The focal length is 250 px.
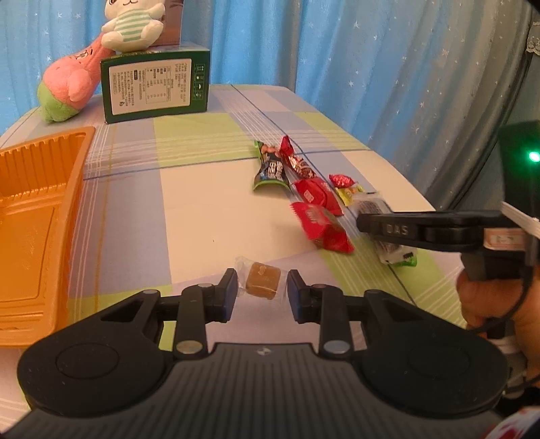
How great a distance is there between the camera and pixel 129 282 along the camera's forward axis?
0.19m

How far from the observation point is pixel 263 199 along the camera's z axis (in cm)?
29.9

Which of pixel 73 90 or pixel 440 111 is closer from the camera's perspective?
pixel 73 90

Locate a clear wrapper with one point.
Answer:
(263, 285)

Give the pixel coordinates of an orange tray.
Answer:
(40,202)

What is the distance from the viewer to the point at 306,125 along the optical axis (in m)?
0.48

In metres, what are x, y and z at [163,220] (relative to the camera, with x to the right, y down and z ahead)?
(-0.104, 0.007, 0.251)

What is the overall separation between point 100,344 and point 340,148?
17.72 inches

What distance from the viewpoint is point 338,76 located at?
737mm

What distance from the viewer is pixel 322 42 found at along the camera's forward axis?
26.03 inches

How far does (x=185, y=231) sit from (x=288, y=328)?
0.448ft

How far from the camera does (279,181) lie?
30.0cm

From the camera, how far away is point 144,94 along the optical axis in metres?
0.38

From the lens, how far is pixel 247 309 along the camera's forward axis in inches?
7.75

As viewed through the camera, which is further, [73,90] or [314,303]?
[73,90]

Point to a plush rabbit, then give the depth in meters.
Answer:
(134, 26), 0.310 meters

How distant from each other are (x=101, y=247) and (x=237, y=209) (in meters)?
0.15

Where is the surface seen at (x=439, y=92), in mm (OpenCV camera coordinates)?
(710, -487, 740)

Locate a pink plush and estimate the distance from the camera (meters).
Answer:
[70,84], 0.328 meters

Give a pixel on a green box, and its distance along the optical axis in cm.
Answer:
(155, 88), 38.7 cm

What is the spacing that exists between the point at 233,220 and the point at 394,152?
38.57 inches

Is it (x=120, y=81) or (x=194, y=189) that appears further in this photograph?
(x=120, y=81)
